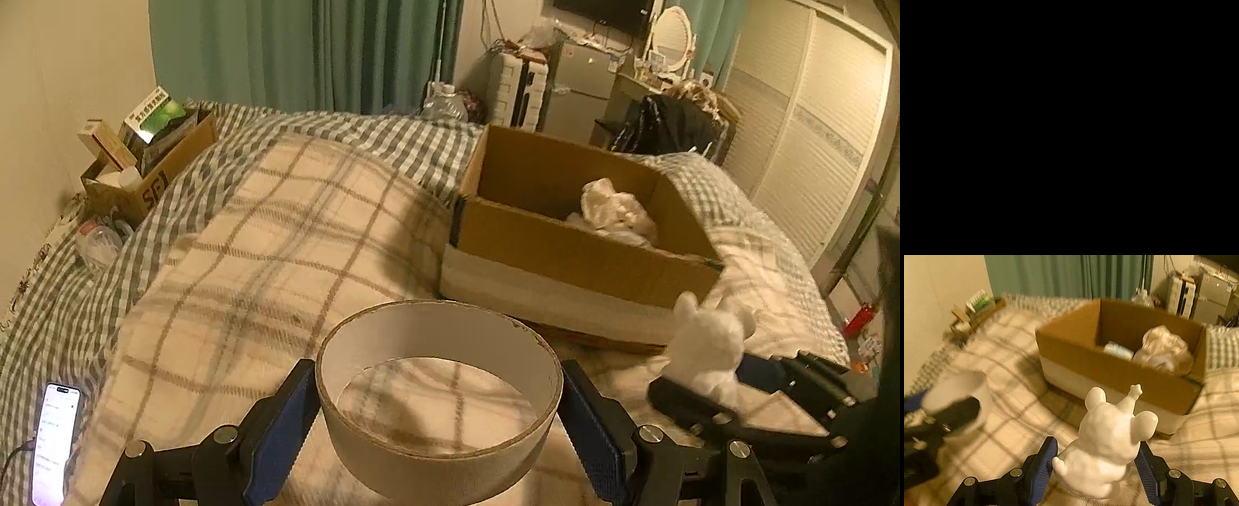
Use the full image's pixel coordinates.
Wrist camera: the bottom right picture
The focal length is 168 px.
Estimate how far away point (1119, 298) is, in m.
2.032
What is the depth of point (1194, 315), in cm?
151.0
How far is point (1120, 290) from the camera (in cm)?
193.5
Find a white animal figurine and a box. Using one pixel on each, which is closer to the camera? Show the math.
White animal figurine: pixel (1107, 446), depth ≈ 8.6 cm
Box: pixel (1123, 370), depth ≈ 16.6 cm
Comparison: 8.6 < 16.6
Closer: white animal figurine
